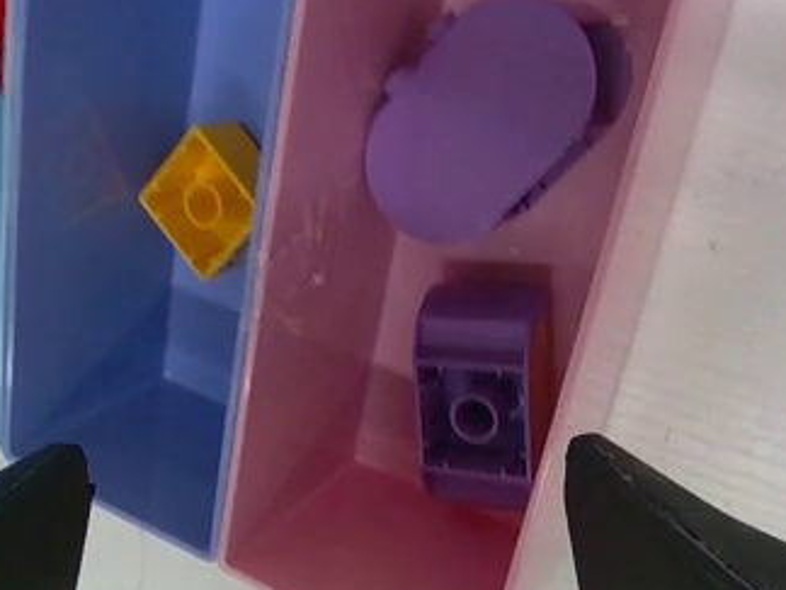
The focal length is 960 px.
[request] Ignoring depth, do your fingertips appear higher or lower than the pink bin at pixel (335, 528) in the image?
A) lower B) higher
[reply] B)
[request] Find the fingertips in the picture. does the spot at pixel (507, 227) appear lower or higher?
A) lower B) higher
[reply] B)
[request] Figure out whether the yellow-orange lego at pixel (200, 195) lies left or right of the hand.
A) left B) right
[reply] A)
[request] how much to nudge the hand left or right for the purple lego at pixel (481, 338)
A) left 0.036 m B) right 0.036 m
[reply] B)
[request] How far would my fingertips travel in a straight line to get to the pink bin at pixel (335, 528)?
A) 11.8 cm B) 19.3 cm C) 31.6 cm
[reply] A)
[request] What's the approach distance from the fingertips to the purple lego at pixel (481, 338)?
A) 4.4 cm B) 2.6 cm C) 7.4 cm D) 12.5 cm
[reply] C)
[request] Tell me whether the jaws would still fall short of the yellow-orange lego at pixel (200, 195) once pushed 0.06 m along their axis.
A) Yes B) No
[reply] A)
